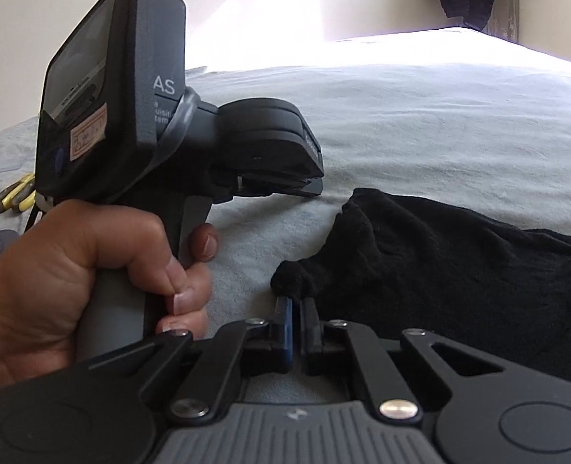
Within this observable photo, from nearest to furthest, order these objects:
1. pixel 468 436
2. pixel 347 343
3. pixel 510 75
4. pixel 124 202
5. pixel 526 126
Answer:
1. pixel 468 436
2. pixel 347 343
3. pixel 124 202
4. pixel 526 126
5. pixel 510 75

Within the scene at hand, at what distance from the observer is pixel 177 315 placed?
139mm

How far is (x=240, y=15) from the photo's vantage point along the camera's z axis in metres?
1.336

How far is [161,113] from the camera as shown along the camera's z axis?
109 mm

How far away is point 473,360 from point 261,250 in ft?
0.524

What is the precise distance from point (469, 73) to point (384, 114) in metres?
0.344

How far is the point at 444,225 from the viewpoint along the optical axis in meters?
0.203

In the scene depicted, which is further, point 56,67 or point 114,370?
point 56,67

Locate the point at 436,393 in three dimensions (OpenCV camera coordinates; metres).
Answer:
(0.031, 0.033, 0.063)

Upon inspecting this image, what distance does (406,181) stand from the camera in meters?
0.265

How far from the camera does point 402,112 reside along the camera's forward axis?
1.305 ft

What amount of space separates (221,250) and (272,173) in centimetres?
7.6

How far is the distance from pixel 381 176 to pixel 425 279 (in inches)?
5.20

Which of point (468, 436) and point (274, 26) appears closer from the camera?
point (468, 436)

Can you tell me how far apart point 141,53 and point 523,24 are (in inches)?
96.53

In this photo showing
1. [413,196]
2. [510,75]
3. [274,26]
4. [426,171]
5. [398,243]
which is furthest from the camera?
[274,26]

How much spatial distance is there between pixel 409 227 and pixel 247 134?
0.113m

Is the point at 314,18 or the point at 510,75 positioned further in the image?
the point at 314,18

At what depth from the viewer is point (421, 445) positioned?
4.6 centimetres

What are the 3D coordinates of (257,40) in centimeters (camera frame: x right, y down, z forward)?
(-13.0, -85.1, 142.9)

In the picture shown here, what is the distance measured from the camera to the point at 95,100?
10.2 cm

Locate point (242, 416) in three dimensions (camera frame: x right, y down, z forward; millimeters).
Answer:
(-8, 32, 56)

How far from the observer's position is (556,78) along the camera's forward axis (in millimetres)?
563
